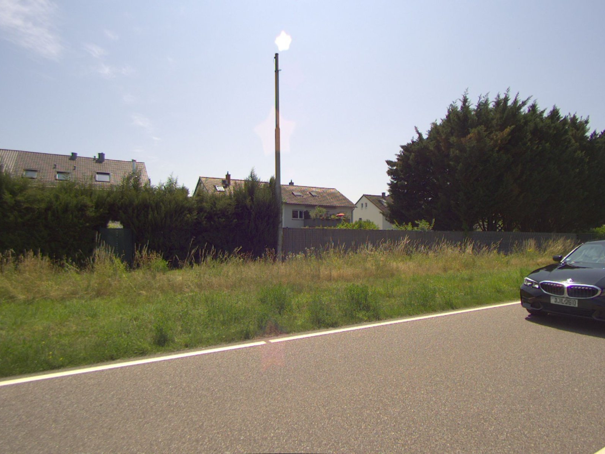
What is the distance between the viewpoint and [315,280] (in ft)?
34.4

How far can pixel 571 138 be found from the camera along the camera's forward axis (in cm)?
3051

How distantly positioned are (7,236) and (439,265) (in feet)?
51.3

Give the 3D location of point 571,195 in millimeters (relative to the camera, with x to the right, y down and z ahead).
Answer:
(19301, -2210, 27561)

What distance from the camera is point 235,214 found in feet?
58.0

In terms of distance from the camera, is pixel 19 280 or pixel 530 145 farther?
pixel 530 145

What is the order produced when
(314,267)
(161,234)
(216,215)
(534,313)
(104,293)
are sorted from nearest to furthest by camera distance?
(534,313)
(104,293)
(314,267)
(161,234)
(216,215)

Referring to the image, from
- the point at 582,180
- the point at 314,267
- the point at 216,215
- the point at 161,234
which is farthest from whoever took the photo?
the point at 582,180

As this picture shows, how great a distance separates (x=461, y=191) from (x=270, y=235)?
47.3 ft

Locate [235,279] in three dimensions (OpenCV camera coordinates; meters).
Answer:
(-1.75, 1.29, 9.57)

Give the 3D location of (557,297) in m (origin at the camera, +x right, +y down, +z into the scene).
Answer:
(4.89, 1.31, 7.35)

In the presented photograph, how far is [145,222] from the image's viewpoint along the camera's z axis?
49.6 ft

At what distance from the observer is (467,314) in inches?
278

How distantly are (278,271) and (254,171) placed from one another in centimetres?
939

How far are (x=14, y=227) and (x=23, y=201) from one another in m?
0.95

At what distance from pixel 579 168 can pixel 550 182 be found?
4.34m

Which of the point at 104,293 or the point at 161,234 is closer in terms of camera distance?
the point at 104,293

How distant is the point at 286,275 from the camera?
33.6 feet

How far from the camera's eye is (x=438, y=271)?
42.9 feet

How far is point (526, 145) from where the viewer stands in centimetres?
2434

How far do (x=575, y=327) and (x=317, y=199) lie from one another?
48604 mm

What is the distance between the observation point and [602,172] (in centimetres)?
3030

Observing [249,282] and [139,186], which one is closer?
[249,282]
